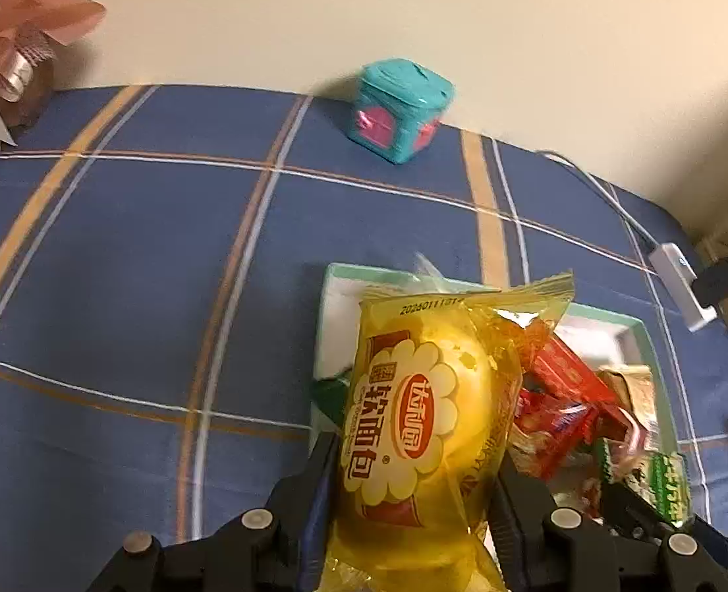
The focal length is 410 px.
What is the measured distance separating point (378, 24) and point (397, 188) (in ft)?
0.662

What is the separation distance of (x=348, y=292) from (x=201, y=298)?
0.105 meters

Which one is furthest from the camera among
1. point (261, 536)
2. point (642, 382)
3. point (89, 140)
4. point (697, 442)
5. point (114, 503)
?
point (89, 140)

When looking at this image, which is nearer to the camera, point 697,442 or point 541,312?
point 541,312

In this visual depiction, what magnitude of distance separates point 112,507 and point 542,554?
0.228 meters

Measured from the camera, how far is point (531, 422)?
21.6 centimetres

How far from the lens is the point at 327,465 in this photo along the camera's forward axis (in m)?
0.092

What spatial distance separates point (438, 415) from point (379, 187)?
311 mm

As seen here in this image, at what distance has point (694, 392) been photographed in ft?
1.059

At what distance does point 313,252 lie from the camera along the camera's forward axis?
1.015 feet

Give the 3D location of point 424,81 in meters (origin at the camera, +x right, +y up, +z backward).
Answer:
(0.053, 0.210, -0.351)

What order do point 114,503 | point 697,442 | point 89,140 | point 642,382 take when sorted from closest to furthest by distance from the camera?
point 114,503 < point 642,382 < point 697,442 < point 89,140

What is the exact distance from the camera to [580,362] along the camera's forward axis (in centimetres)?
26.6

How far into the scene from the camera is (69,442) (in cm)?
19.1

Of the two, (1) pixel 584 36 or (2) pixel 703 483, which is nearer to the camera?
(2) pixel 703 483

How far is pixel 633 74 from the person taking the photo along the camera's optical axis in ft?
1.224

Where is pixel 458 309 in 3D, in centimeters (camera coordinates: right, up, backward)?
(2.4, -0.3, -10.2)

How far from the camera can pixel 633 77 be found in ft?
1.237

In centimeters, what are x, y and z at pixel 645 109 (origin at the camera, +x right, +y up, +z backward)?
(36.9, 26.9, -40.7)

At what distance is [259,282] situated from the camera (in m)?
0.284

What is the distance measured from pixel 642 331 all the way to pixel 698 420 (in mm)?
133

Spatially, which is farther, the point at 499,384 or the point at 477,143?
the point at 477,143

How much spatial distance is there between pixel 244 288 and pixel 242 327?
0.032 meters
